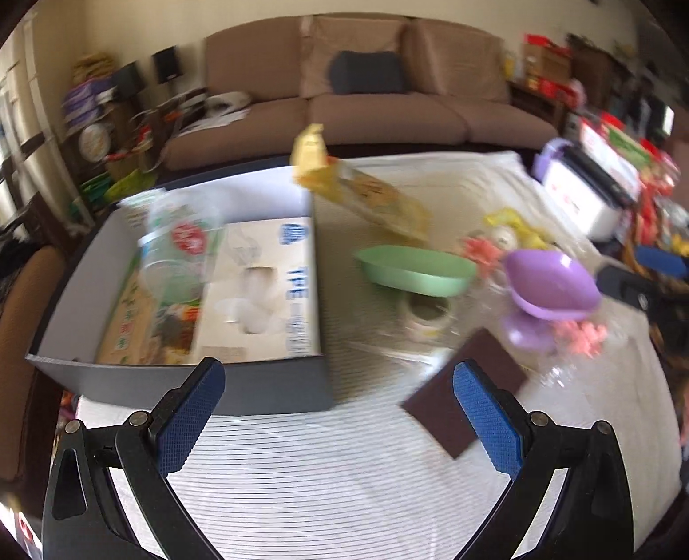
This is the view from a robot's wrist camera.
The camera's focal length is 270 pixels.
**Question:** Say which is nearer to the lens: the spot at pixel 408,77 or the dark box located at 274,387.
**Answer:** the dark box located at 274,387

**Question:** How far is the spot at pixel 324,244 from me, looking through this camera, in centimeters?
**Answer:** 36.9 cm

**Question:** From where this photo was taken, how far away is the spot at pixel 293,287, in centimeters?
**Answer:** 29.2 cm

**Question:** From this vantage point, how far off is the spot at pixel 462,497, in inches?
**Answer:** 6.4 in

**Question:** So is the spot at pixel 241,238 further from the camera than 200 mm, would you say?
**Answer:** yes

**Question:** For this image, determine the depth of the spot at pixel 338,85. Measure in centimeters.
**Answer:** 102.7 cm

